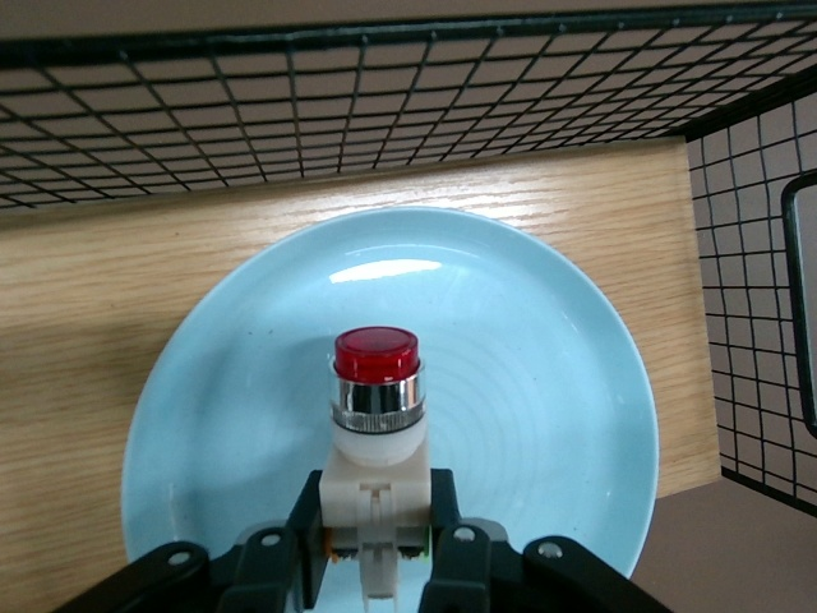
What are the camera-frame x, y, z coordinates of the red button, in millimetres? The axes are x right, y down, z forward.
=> (-9, 11, 132)
